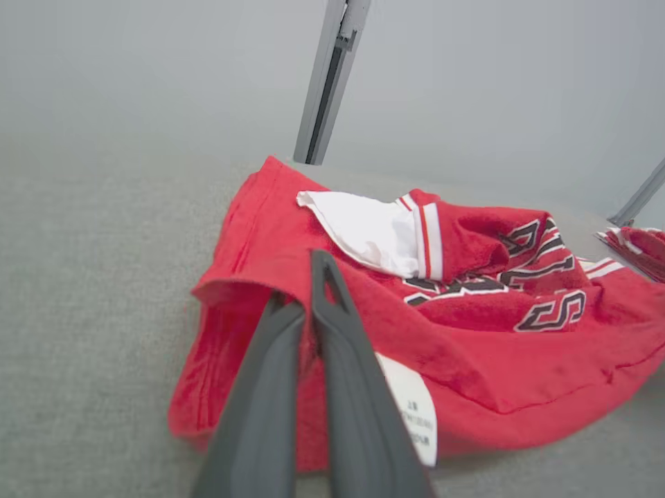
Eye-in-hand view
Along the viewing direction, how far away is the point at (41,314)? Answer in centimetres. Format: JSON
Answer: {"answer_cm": 16.2}
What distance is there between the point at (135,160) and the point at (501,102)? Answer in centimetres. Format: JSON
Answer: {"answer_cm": 76.8}
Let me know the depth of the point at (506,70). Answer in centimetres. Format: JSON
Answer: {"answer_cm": 72.1}
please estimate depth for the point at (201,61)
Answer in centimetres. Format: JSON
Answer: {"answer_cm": 55.8}
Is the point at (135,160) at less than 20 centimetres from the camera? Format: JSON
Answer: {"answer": false}
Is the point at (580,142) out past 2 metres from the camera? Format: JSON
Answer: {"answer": false}
